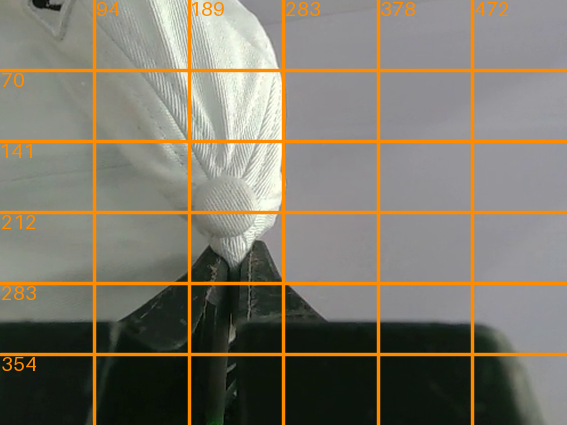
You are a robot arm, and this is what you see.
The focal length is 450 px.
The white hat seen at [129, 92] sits 2.4 inches from the gripper's fingertips.
